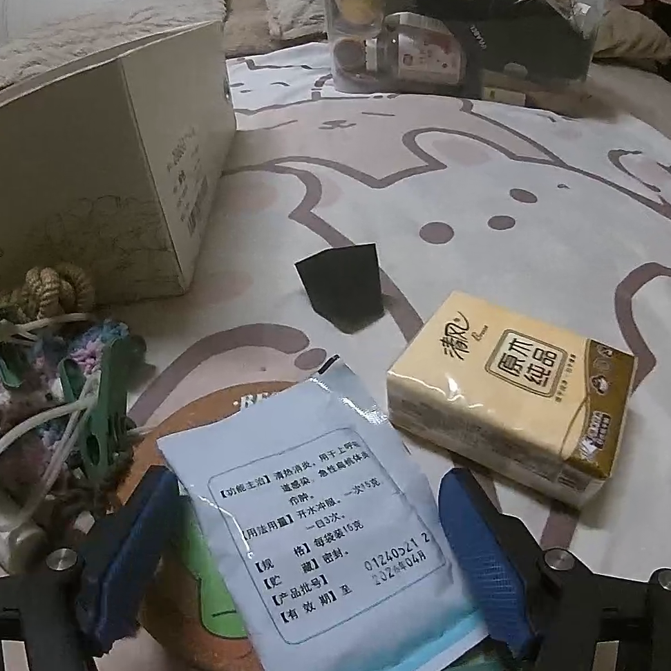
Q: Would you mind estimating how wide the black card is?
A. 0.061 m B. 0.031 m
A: B
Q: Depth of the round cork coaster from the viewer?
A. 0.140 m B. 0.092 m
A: B
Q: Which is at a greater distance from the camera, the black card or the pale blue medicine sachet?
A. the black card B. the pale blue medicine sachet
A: A
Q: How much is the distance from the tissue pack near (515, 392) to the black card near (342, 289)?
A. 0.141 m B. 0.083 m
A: B
